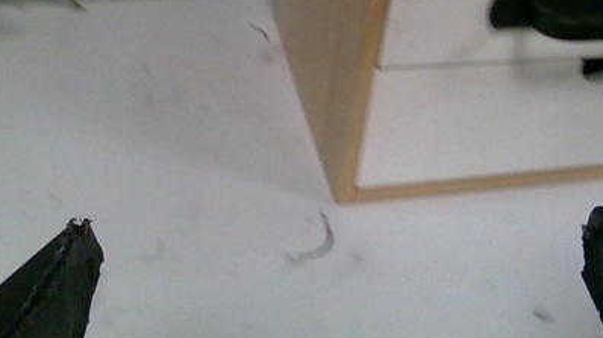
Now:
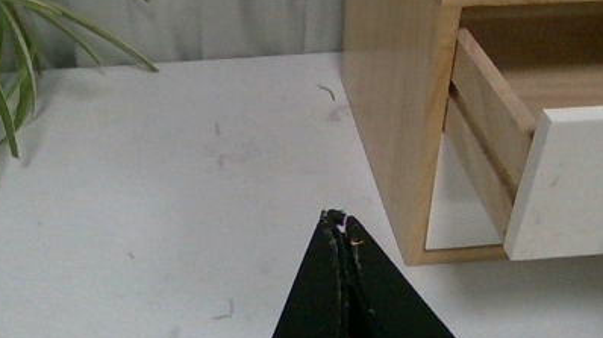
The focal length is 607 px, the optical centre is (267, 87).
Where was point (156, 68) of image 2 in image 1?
[82, 6]
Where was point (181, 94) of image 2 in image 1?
[108, 33]
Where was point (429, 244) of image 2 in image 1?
[360, 184]
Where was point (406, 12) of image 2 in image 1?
out of view
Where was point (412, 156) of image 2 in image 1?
[345, 96]
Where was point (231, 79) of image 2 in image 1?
[161, 18]
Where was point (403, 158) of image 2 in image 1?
[336, 98]
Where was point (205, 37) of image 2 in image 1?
out of view
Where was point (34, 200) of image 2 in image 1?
out of view
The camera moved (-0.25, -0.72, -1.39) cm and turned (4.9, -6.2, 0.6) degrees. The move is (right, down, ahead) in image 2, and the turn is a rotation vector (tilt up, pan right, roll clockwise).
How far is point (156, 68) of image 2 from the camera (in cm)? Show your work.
In image 1: (82, 6)
Lens distortion: small
With the camera's turn undone = (82, 6) rotated by (-4.9, 6.2, -0.6) degrees = (152, 61)
Disparity in y = 61 − 68 = -7 px, too small to triangulate
Estimated depth ≈ 64.1 cm
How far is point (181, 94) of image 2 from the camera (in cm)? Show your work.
In image 1: (108, 33)
Lens distortion: small
With the camera's turn undone = (108, 33) rotated by (-4.9, 6.2, -0.6) degrees = (177, 87)
Disparity in y = 87 − 94 = -7 px, too small to triangulate
Estimated depth ≈ 60.4 cm
